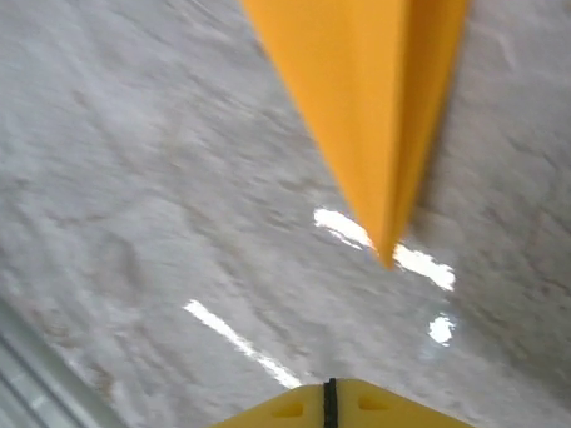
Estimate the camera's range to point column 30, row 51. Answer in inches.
Around 8.1 in.
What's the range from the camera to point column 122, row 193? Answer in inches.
Around 7.2 in.
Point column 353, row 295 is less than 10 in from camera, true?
Yes.
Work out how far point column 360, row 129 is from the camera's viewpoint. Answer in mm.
Around 107 mm.
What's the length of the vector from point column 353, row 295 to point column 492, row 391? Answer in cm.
Around 4.0 cm.
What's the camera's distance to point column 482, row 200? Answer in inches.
Around 3.9 in.
